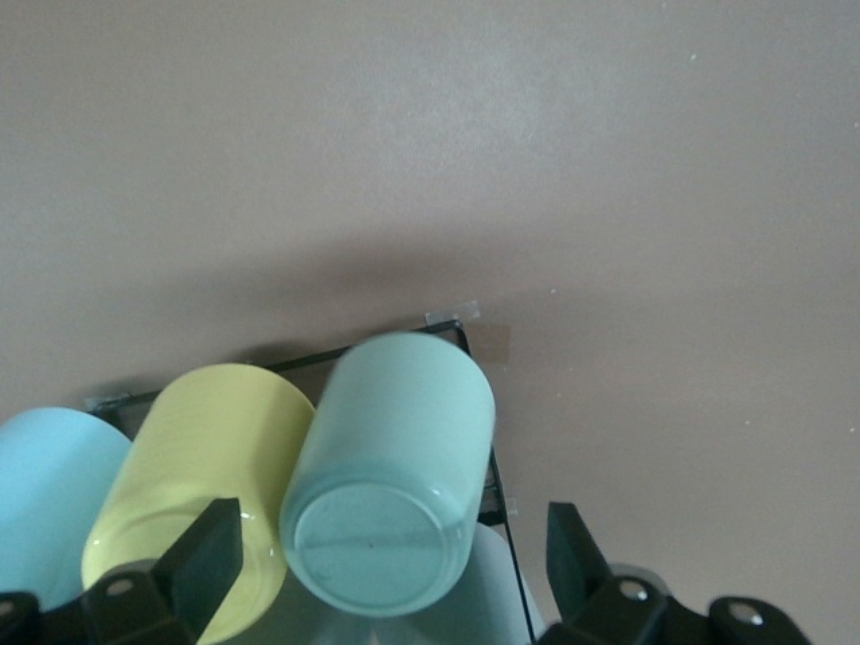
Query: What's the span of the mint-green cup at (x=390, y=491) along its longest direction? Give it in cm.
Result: 10.0 cm
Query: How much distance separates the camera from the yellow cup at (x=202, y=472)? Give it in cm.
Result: 16.8 cm
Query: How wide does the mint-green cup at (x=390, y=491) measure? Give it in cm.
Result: 6.1 cm
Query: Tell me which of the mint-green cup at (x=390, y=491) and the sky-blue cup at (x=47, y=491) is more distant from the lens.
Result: the sky-blue cup
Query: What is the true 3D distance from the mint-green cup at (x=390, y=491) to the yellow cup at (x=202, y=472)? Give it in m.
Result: 0.064 m
